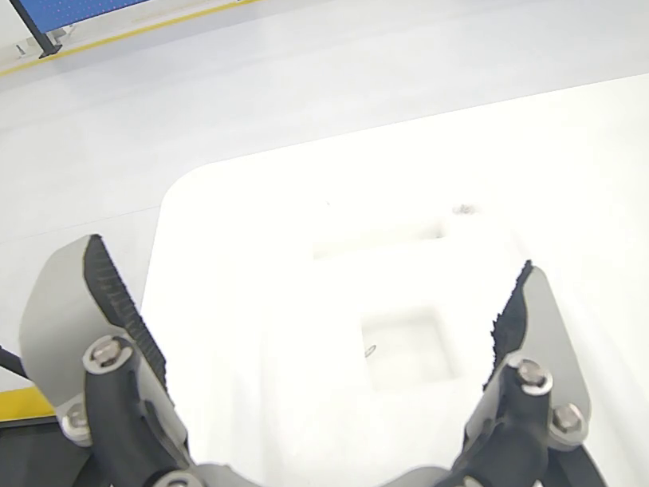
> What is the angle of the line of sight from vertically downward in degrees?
39°
